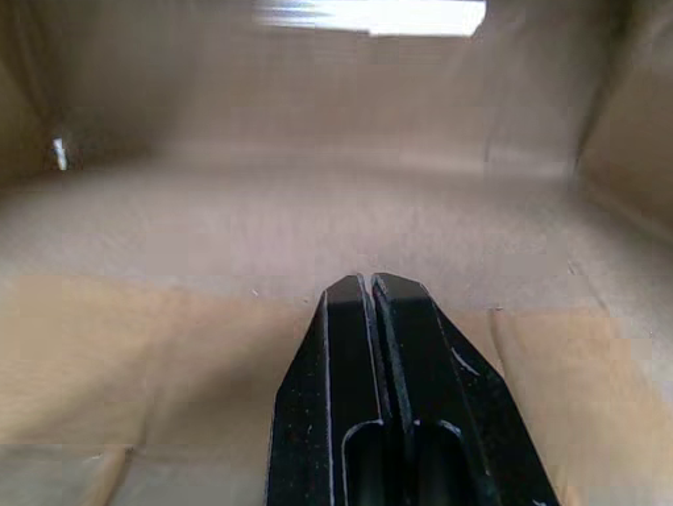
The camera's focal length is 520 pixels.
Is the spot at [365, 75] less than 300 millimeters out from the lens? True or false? true
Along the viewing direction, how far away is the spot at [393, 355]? 69 millimeters
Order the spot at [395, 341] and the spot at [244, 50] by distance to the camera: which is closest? the spot at [395, 341]
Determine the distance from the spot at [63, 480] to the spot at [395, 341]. 56 millimeters
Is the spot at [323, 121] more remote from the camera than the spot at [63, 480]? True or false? true
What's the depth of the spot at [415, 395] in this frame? 63 millimeters
